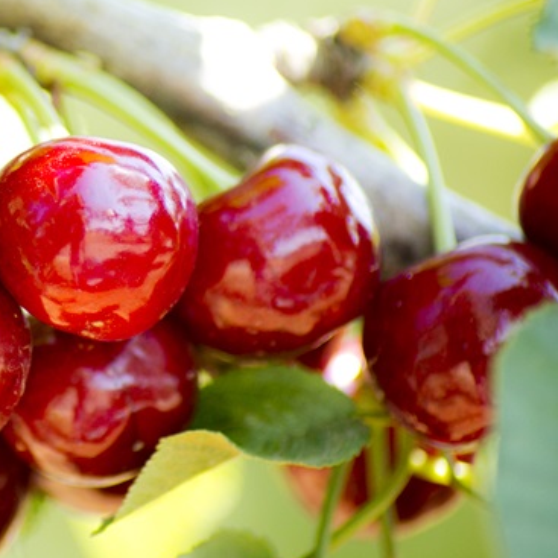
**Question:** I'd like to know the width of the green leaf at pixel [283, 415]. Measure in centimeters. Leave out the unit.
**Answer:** 0.9

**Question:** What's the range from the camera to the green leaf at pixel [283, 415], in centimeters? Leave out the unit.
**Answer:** 20.0

